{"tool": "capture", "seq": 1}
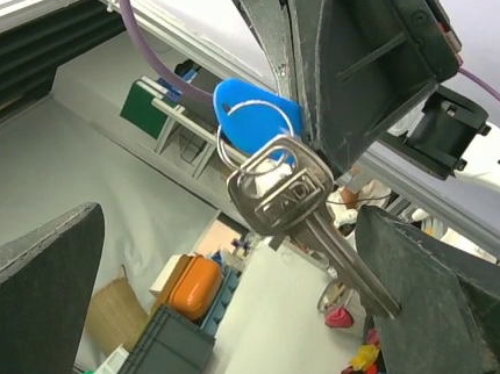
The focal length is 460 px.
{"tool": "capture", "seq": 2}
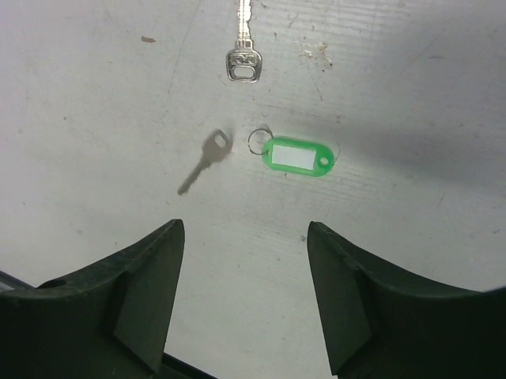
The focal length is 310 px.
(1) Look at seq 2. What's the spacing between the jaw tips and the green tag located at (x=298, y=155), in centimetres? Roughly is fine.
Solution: Distance is 8 centimeters.
